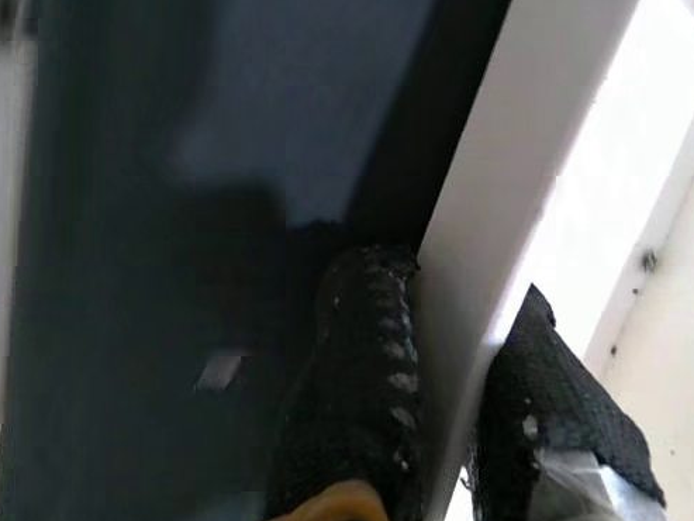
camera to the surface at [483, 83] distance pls 0.084 m
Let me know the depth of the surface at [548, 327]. 0.067 m
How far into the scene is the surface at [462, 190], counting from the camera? 0.083 m
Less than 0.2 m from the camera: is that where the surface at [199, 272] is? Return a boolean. true
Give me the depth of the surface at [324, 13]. 0.085 m
